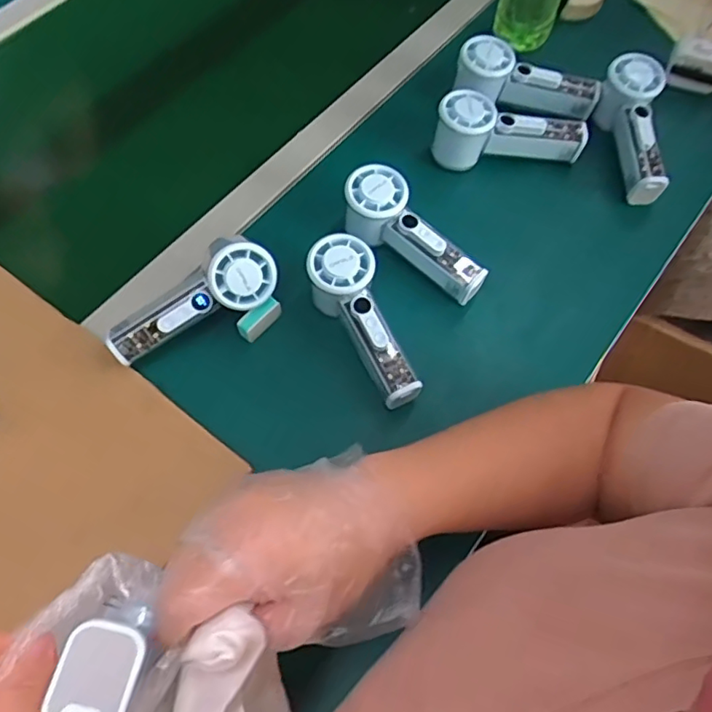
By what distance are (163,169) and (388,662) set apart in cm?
130.9

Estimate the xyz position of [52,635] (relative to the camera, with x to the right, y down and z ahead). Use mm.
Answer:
(-133, 122, 256)

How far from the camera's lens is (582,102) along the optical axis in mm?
626

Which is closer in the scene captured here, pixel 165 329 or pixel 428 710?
pixel 428 710

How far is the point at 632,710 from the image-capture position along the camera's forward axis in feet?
0.74

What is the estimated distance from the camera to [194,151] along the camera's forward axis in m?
1.31

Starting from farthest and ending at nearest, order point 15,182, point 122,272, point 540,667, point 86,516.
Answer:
1. point 122,272
2. point 15,182
3. point 86,516
4. point 540,667

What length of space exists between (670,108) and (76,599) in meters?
0.75

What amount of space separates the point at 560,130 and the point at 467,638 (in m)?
0.50

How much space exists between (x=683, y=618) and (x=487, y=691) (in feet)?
0.29

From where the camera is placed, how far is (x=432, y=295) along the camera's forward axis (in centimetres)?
55.0

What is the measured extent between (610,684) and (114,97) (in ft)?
4.25

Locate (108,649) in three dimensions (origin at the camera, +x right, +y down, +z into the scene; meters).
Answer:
(-0.097, 0.114, 0.229)

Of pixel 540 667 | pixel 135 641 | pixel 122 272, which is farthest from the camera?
pixel 122 272

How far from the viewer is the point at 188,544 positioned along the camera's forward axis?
27.9 centimetres

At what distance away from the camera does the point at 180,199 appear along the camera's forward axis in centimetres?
143.0

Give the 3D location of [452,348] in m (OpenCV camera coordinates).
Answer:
(0.090, -0.007, 0.548)

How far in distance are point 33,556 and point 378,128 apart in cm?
48.8

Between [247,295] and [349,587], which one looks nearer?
[349,587]

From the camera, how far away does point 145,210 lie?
1429 mm

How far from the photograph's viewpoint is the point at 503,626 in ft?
0.92

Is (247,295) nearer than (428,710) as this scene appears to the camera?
No

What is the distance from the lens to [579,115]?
2.053ft
